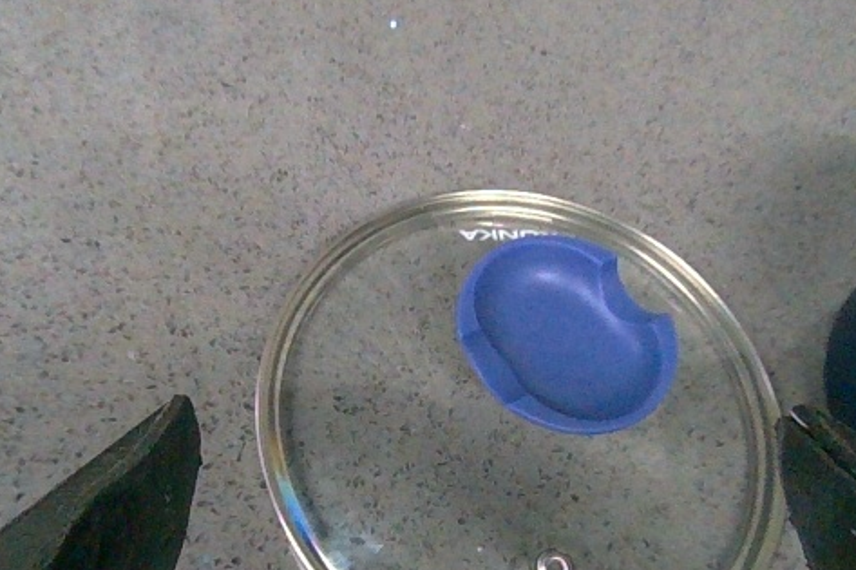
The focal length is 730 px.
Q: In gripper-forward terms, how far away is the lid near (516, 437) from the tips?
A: 9.7 centimetres
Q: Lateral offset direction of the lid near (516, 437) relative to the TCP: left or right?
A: right
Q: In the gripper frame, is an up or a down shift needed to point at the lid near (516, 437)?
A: down
